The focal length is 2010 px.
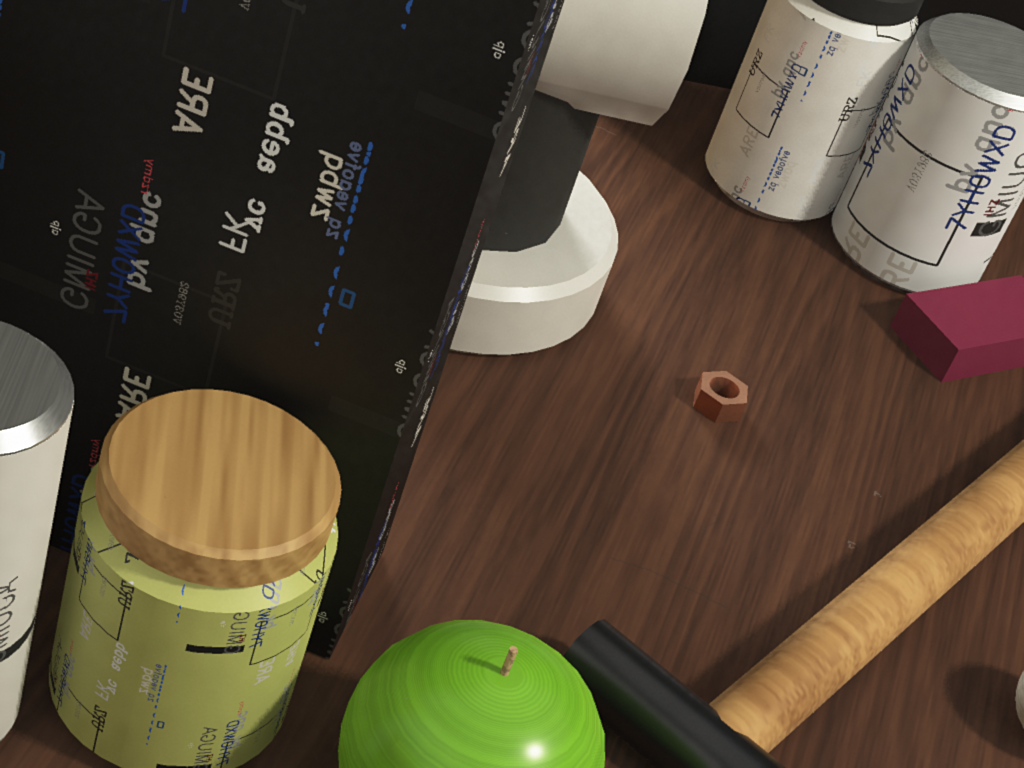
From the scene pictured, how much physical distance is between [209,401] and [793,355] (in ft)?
1.120

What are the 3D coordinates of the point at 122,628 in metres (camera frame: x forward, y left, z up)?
(0.562, 0.109, -0.068)

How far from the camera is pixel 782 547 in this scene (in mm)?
759

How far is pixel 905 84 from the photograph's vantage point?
0.875m

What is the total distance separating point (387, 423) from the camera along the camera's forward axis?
0.591 metres

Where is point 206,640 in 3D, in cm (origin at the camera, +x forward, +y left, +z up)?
(55.8, 8.5, -7.1)

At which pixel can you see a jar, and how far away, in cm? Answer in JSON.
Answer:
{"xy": [193, 581], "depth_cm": 54.7}

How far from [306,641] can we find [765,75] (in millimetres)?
404

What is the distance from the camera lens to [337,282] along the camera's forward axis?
0.567 metres

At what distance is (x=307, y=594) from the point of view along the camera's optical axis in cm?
56.8

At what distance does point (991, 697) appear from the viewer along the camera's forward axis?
0.728 m

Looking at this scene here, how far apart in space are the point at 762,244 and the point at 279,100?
416 mm

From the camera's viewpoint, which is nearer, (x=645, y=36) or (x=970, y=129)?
(x=645, y=36)

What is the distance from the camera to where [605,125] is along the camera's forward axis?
3.130 feet

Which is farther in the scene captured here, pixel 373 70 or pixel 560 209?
pixel 560 209

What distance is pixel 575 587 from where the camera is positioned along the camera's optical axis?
2.339 ft

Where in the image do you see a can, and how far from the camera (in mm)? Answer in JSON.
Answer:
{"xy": [940, 159], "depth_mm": 868}

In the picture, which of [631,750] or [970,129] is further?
[970,129]

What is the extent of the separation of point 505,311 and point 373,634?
162 mm
